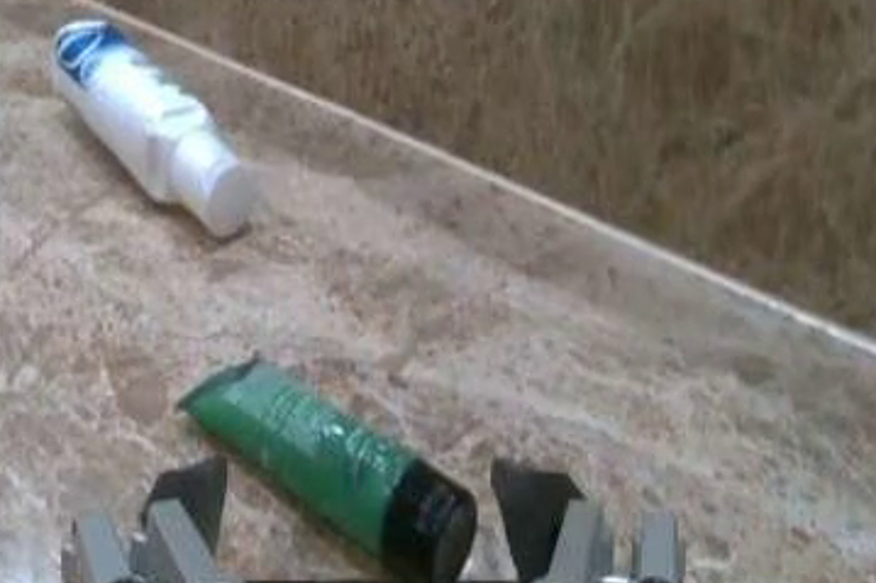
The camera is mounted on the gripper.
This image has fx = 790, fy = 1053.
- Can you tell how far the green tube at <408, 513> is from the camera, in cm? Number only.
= 21.6
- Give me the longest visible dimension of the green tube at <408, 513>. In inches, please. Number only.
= 3.7
